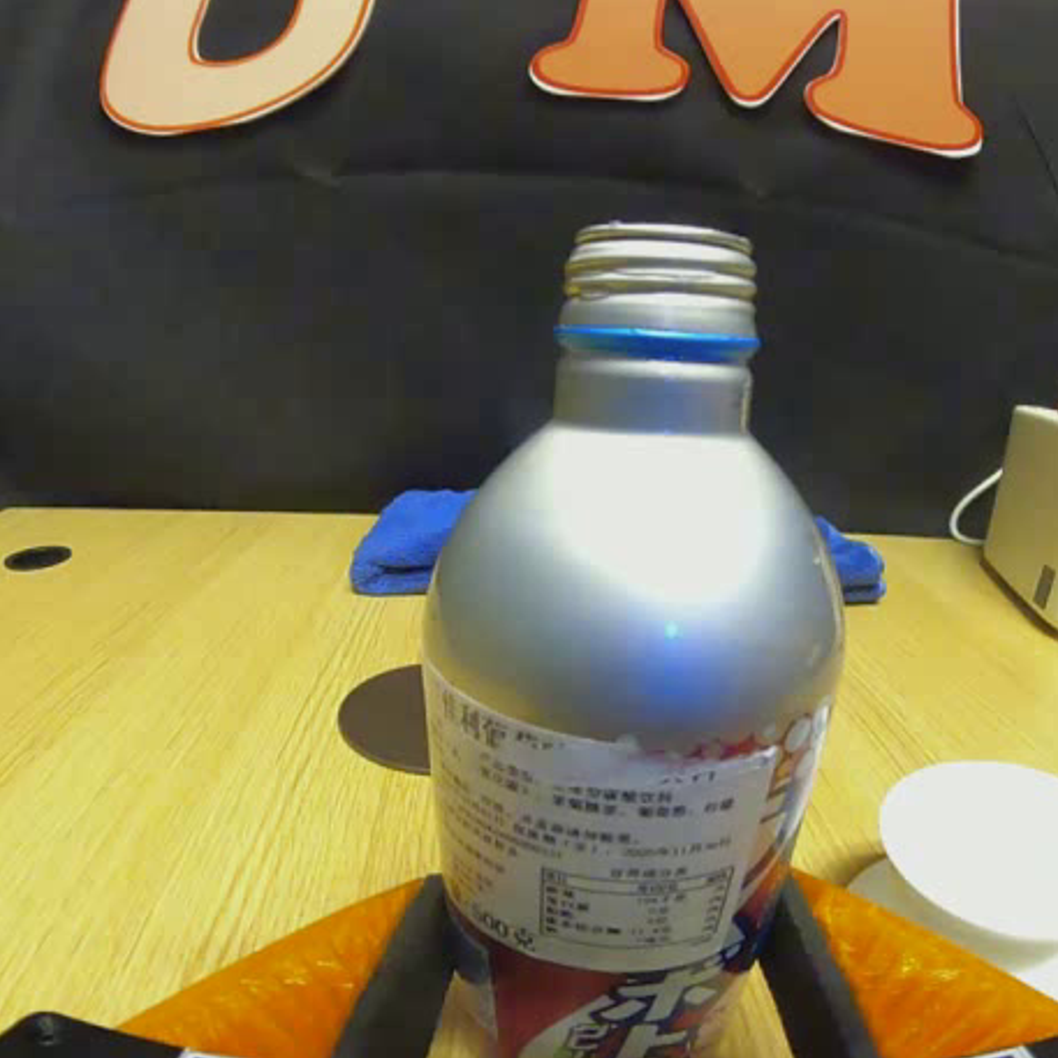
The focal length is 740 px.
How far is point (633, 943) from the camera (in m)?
0.10
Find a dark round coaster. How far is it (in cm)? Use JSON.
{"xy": [378, 718], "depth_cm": 27.8}
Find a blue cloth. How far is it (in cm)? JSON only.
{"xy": [399, 545], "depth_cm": 41.2}
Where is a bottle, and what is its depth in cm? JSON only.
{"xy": [637, 642], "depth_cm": 8.1}
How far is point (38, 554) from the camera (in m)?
0.41
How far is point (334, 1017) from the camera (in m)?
0.08
